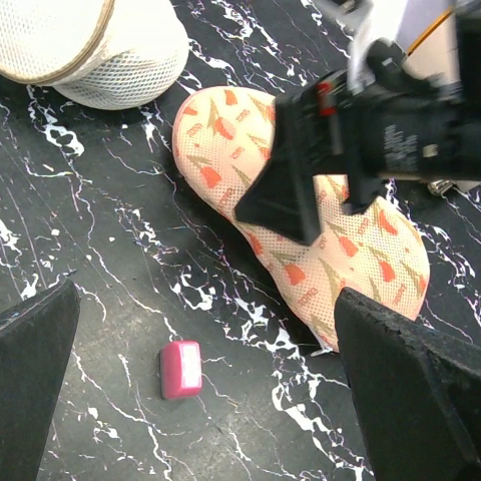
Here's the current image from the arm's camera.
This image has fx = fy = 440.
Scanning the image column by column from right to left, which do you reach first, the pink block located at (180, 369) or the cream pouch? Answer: The pink block
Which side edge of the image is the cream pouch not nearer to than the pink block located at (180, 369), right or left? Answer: Right
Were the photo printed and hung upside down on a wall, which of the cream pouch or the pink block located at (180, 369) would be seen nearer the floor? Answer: The cream pouch
